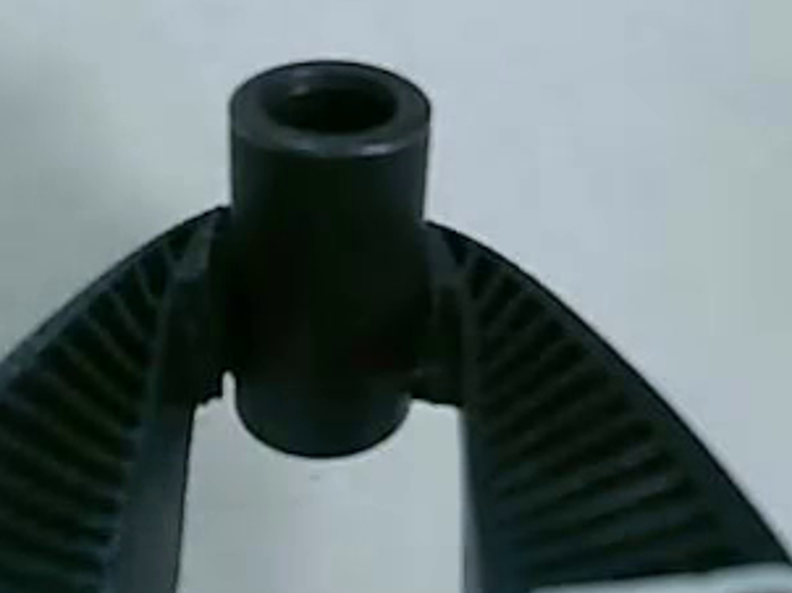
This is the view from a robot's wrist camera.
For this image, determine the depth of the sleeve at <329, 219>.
4.4 inches
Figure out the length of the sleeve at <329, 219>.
1.6 inches
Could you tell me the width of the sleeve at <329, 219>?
0.9 inches
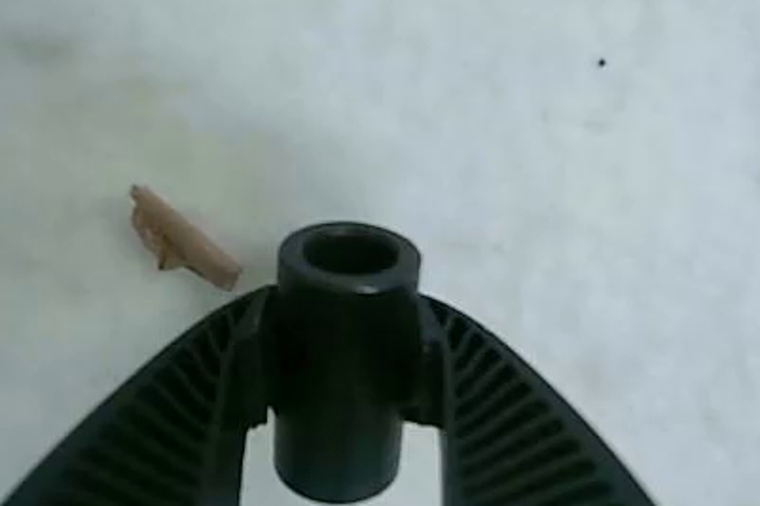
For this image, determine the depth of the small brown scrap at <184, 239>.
5.5 inches
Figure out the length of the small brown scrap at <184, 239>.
0.8 inches
